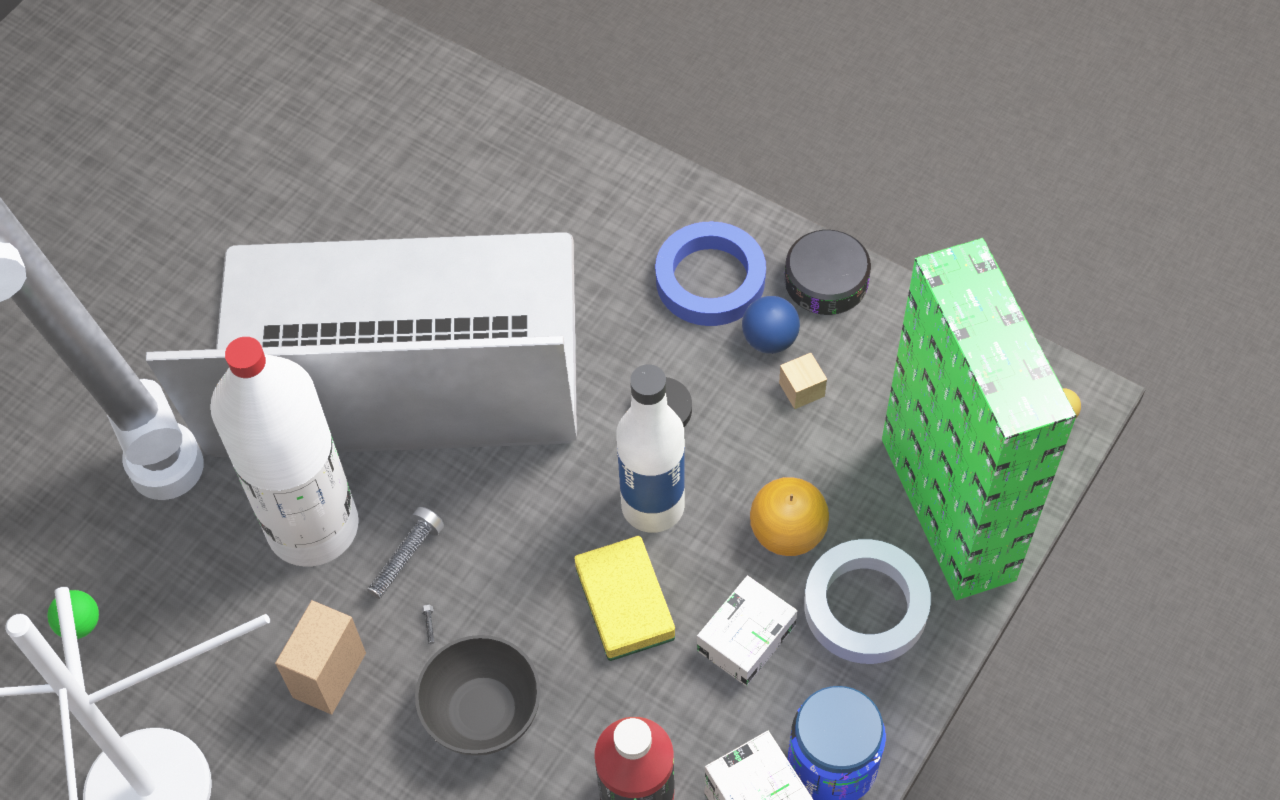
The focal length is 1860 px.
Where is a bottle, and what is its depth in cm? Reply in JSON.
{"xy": [651, 455], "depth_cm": 162.1}
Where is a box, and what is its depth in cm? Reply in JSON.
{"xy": [321, 657], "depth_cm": 160.1}
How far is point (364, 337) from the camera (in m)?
1.848
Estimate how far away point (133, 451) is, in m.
1.689
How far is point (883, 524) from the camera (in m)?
1.745
